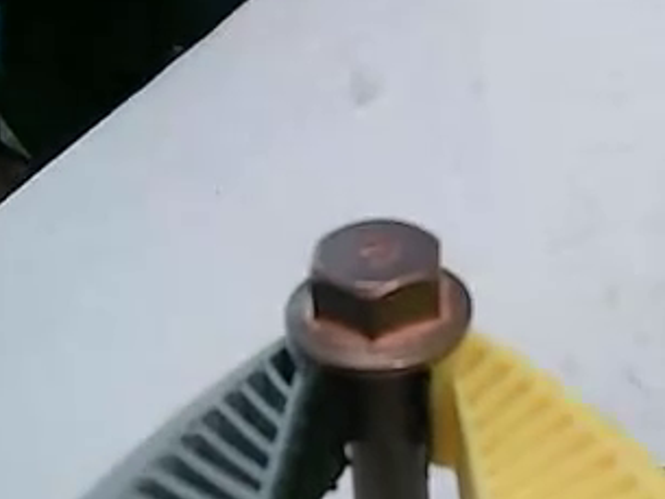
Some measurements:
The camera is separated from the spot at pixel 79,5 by 58.6 cm.
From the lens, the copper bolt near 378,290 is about 10.3 cm away.
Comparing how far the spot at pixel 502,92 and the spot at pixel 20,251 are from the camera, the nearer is the spot at pixel 502,92.
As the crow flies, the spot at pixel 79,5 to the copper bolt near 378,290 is 52.7 cm.
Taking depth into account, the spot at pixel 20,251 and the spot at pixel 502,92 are 23.8 cm apart.
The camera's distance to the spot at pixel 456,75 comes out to 39.5 cm.
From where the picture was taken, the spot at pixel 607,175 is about 34.0 cm away.
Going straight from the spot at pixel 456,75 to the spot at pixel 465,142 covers 3.5 cm.
